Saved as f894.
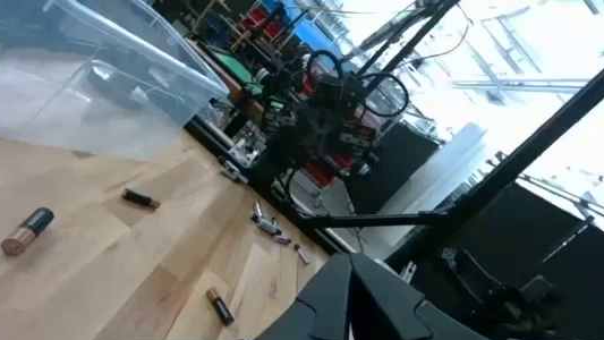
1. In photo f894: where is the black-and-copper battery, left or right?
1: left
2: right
1
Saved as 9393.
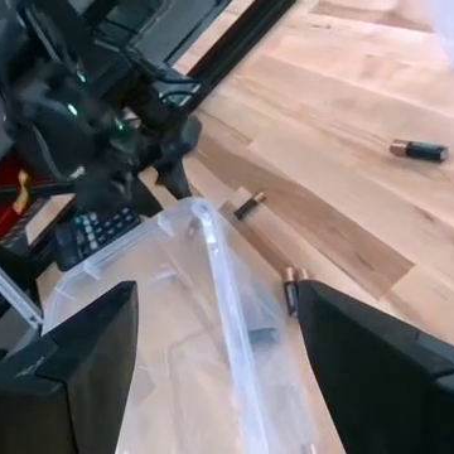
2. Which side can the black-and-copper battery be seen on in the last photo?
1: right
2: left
1
